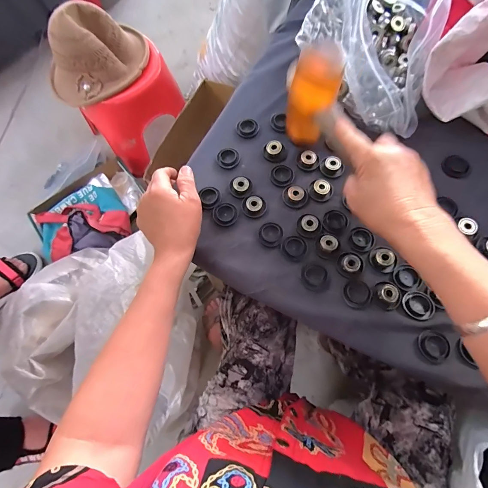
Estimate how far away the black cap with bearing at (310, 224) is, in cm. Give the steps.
Endpoints: (296, 226), (321, 226)
Physical size ≈ 3.2 cm
Apparent size = 321 − 296 = 25 px
Focal length ≈ 300 px
Depth = focal length × physical size / apparent size = 300 × 3.2 / 25 = 38.4 cm
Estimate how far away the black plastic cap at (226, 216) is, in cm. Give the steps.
Endpoints: (212, 215), (237, 215)
Physical size ≈ 3.4 cm
Apparent size = 237 − 212 = 25 px
Depth = focal length × physical size / apparent size = 300 × 3.4 / 25 = 40.8 cm
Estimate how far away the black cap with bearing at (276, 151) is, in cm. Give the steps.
Endpoints: (263, 151), (287, 151)
Physical size ≈ 3.3 cm
Apparent size = 287 − 263 = 24 px
Depth = focal length × physical size / apparent size = 300 × 3.3 / 24 = 41.2 cm
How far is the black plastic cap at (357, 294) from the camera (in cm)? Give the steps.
Endpoints: (357, 280), (357, 308)
Physical size ≈ 3.4 cm
Apparent size = 308 − 280 = 28 px
Depth = focal length × physical size / apparent size = 300 × 3.4 / 28 = 36.4 cm
